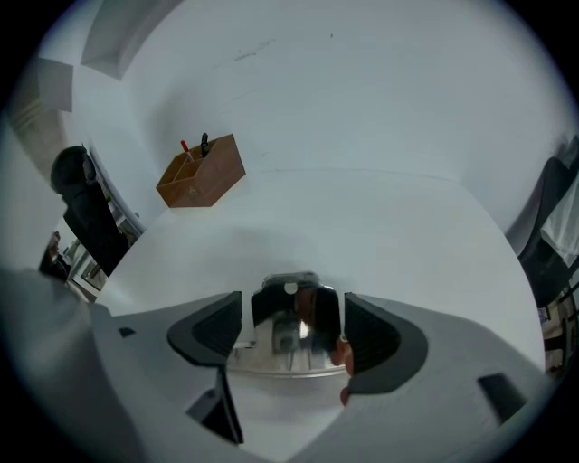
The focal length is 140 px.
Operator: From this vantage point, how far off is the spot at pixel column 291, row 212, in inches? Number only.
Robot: 9.3
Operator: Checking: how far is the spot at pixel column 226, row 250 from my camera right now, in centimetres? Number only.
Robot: 20.7
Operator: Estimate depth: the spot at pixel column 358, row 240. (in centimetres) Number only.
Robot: 18.5
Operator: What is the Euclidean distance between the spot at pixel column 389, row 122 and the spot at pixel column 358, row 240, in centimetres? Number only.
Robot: 25.0
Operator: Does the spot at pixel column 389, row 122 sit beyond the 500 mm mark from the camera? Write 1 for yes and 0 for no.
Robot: 0
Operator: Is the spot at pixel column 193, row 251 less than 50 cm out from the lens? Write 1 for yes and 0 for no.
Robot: 1
